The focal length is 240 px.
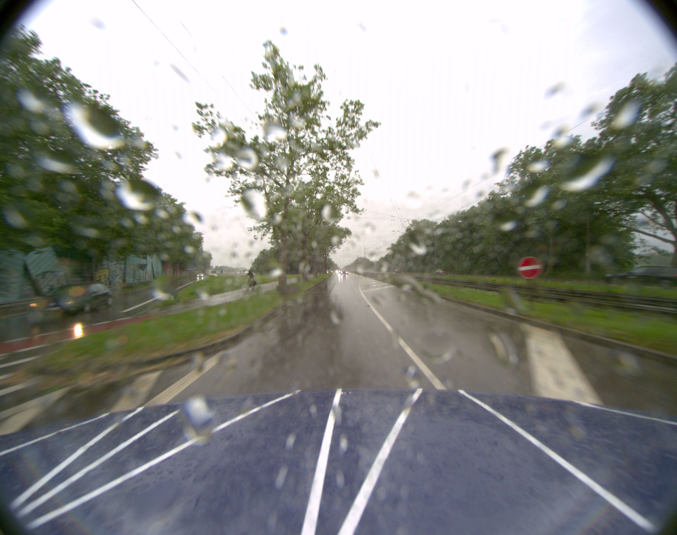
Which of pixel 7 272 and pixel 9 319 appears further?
pixel 7 272

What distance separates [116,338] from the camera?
20.2ft

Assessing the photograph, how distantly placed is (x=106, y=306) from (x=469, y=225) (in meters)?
55.0

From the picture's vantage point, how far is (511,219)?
35.2 metres

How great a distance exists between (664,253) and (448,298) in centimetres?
3298

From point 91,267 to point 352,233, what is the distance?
150 ft

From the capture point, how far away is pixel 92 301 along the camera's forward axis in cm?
1221

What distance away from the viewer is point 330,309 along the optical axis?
10012 millimetres

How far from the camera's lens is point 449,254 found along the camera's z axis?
58042 mm

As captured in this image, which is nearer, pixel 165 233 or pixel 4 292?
pixel 4 292

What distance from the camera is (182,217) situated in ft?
155

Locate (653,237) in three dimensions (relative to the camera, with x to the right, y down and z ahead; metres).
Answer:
(29.46, -3.07, 22.36)

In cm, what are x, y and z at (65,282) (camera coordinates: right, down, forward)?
(-2116, 93, 1831)

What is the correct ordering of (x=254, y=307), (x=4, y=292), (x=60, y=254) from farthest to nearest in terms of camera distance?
(x=60, y=254) > (x=4, y=292) > (x=254, y=307)

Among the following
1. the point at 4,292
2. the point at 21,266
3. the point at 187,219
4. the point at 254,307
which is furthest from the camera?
the point at 187,219

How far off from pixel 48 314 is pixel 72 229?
37.1 feet

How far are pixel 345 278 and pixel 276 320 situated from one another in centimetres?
6400

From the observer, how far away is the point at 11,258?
13.8m

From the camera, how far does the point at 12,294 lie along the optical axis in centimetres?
1377

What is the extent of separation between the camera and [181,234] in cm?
5687

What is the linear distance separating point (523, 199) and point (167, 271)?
6528 cm

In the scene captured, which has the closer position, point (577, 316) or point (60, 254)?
point (577, 316)

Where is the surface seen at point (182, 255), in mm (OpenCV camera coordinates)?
(-37595, -3425, 56869)
